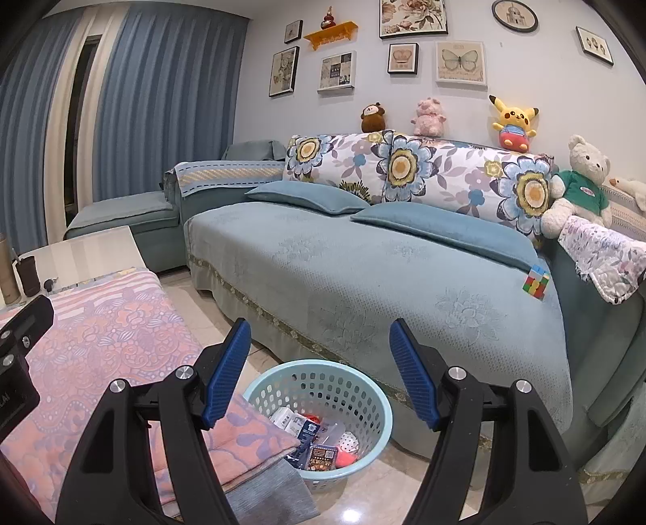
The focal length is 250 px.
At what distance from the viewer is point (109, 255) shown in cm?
58.8

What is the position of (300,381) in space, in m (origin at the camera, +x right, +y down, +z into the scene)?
(-0.050, 0.265, 0.505)

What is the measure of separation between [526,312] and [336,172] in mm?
1022

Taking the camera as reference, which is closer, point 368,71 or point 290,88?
point 368,71

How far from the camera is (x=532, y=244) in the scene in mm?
607

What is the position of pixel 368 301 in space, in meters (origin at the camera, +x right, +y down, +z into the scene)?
(0.093, 0.079, 0.492)

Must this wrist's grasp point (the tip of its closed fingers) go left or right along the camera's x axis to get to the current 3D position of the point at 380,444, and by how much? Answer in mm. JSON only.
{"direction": "right", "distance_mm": 93}

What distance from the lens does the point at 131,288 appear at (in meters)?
0.421

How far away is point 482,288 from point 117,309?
2.492 ft

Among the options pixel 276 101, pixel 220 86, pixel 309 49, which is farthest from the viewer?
pixel 220 86

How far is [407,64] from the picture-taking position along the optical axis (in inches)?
41.59

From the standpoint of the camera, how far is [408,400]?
468 mm

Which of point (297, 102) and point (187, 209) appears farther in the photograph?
point (297, 102)

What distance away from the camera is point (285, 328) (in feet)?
2.300

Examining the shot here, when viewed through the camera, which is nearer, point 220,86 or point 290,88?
point 290,88

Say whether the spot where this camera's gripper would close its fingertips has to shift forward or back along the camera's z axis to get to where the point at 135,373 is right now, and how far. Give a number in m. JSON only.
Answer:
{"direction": "forward", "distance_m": 0.102}

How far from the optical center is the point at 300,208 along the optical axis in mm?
1065

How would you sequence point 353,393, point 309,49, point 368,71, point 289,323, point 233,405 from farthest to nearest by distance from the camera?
point 309,49 → point 368,71 → point 289,323 → point 353,393 → point 233,405

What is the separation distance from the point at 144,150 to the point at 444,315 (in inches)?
101.97

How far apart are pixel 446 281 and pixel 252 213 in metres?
0.796

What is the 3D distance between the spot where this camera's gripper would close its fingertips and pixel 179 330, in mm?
314

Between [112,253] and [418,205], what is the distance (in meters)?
1.111

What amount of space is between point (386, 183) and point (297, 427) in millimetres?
1014

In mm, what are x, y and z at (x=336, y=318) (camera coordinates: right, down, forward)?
(32, 127, 553)

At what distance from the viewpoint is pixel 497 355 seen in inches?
12.62

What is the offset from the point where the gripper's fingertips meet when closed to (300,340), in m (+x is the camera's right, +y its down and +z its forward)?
(-0.061, 0.180, 0.537)

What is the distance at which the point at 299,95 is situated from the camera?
1663 mm
